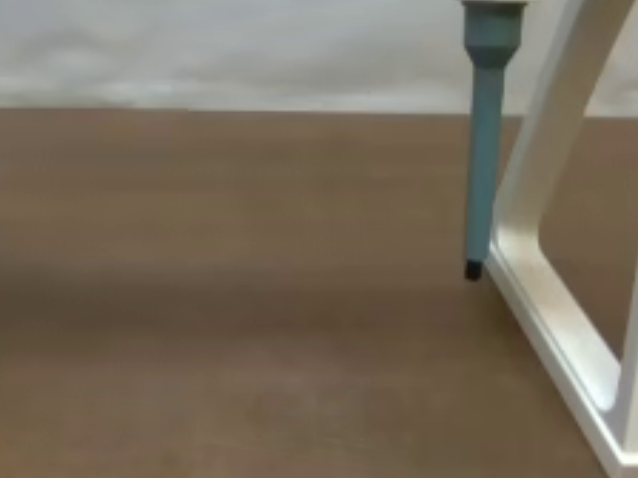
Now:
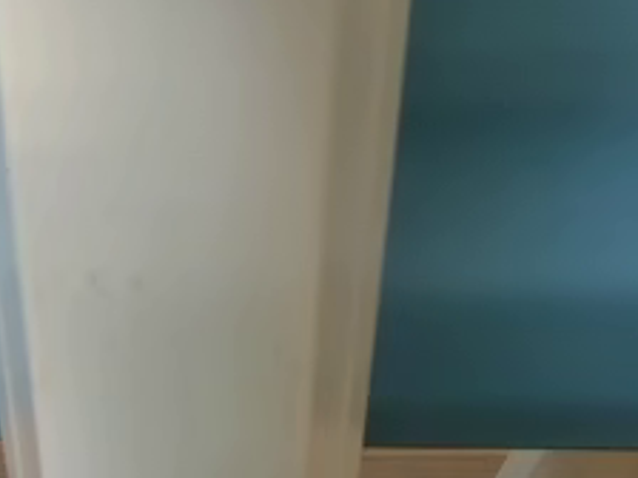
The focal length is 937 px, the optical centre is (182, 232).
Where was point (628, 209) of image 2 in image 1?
out of view
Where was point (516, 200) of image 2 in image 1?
out of view
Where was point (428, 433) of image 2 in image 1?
out of view
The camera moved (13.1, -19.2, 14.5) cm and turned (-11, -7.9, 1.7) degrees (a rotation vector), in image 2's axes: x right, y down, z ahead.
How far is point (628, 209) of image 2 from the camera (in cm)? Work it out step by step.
Match in image 1: out of view, so can't triangulate
Depth by eye ≈ 8.0 cm
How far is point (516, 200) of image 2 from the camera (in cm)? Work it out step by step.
Match in image 1: out of view, so can't triangulate
Depth by eye ≈ 8.1 cm
